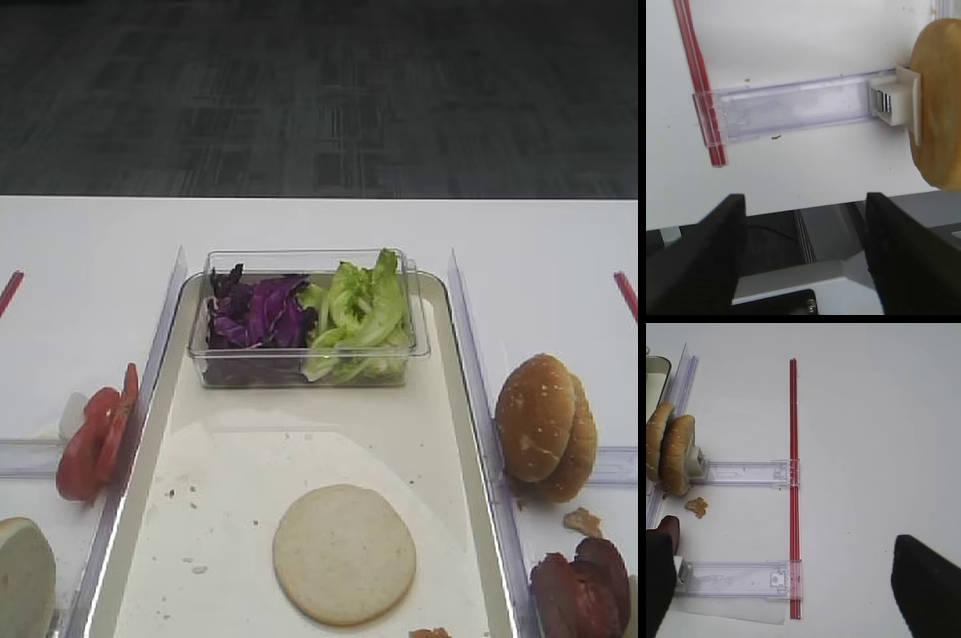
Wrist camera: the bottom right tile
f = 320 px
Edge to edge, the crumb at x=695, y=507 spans 24 millimetres.
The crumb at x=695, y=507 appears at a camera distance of 357 millimetres.
